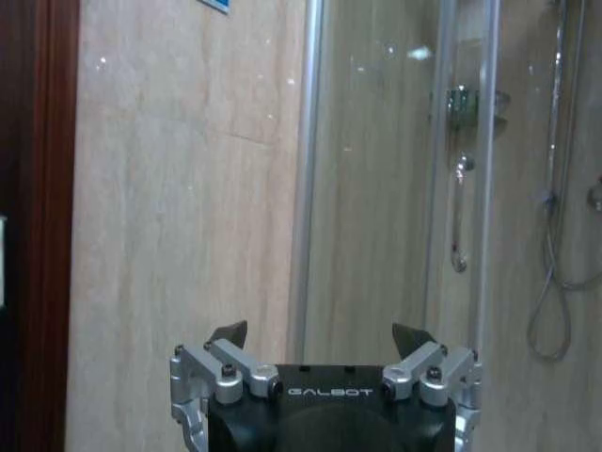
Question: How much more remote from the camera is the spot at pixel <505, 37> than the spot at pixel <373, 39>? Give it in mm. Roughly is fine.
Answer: About 503 millimeters further away.

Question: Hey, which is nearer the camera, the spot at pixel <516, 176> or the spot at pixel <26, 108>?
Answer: The spot at pixel <26, 108>.

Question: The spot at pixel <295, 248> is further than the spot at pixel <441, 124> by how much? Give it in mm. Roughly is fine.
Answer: It's 282 millimeters deeper.

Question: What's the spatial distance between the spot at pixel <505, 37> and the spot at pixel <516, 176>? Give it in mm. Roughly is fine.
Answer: Somewhere around 414 millimeters.

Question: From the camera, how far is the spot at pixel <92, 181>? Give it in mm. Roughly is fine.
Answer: Looks like 562 millimeters.

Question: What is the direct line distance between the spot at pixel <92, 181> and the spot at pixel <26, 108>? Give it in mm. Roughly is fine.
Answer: Looks like 125 millimeters.

